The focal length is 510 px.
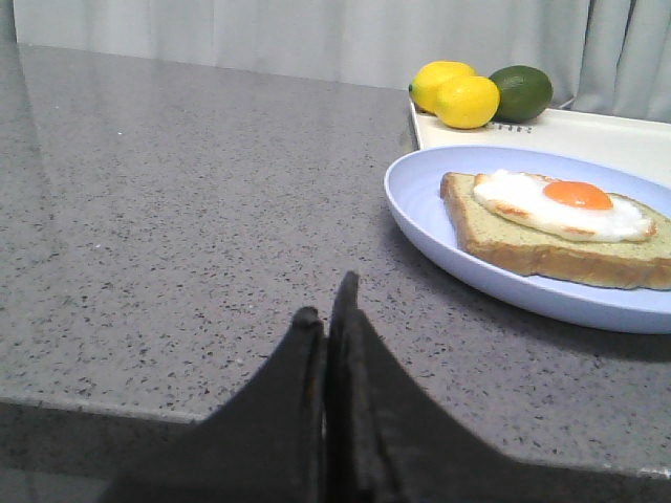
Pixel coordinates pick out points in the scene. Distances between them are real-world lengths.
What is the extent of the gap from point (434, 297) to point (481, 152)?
187 millimetres

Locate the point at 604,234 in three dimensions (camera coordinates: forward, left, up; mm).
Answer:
(293, -152, -3)

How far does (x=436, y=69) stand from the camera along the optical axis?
599 mm

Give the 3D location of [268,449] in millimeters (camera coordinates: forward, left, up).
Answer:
(62, 8, -26)

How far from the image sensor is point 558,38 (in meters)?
0.711

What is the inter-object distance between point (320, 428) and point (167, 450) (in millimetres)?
34

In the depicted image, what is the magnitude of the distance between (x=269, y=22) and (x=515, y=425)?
662 millimetres

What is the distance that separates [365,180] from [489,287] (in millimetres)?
184

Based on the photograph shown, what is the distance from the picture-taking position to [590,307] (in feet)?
0.753

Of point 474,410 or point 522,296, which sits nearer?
point 474,410

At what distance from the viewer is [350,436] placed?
77 mm

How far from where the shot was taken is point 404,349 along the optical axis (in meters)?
0.232

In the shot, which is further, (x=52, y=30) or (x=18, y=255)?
(x=52, y=30)

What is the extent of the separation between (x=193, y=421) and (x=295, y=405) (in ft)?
0.419

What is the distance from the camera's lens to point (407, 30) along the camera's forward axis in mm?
723

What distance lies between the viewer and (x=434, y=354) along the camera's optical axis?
230 millimetres

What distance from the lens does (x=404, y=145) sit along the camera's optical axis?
0.511 metres

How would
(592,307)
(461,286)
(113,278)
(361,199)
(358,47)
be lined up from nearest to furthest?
(592,307)
(113,278)
(461,286)
(361,199)
(358,47)

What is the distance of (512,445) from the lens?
0.622 ft

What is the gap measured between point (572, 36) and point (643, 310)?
0.594 m

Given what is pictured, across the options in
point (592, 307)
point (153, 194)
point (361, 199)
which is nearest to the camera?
point (592, 307)

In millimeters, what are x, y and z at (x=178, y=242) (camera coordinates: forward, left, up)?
(297, 91, -8)
